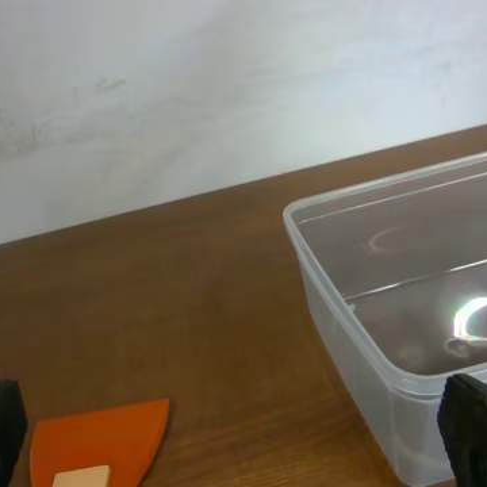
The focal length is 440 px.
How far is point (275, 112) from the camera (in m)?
0.596
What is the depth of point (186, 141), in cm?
59.2
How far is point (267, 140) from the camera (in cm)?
61.1
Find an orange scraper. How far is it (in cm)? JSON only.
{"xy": [112, 437], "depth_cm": 29.1}
